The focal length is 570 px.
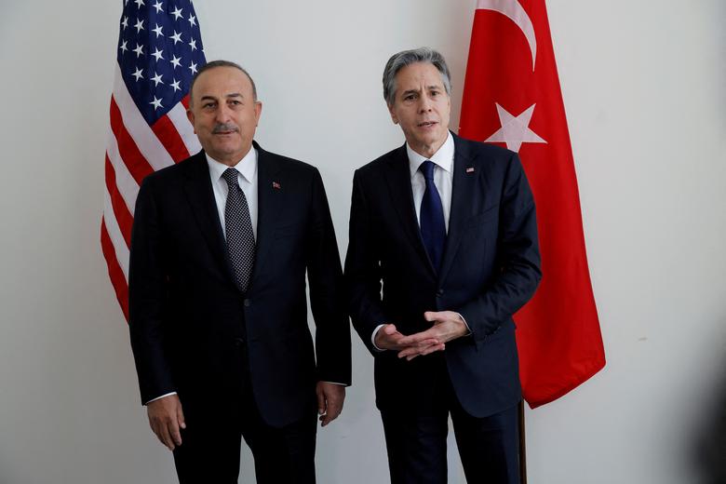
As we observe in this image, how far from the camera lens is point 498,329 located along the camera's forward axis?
1573mm

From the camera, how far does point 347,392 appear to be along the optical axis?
2.53m

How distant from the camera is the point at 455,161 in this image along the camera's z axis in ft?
5.23

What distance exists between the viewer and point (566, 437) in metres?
2.48

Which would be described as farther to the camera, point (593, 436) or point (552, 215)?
point (593, 436)

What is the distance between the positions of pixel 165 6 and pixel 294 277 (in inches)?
48.7

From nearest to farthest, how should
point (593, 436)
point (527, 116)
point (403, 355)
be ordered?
point (403, 355)
point (527, 116)
point (593, 436)

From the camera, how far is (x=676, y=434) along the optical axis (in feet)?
8.05

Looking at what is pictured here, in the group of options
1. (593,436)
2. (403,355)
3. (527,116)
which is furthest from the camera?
(593,436)

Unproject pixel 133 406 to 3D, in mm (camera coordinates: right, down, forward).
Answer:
(-1043, 747, 2605)

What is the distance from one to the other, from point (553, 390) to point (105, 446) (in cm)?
199

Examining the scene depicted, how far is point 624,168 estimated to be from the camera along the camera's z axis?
7.76 ft

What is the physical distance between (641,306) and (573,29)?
119 centimetres

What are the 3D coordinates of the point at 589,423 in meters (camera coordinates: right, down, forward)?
(0.98, 0.78, 2.47)

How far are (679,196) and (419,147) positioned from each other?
1375mm

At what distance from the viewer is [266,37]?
8.00ft

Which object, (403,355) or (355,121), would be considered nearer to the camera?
(403,355)

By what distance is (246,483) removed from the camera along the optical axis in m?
2.61

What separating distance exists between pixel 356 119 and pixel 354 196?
2.77ft

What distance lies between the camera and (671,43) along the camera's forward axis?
2322 millimetres

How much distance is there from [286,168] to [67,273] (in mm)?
1427

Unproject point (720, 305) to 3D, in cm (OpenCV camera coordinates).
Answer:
(150, 27, 240)

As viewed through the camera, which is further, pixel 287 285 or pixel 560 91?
pixel 560 91
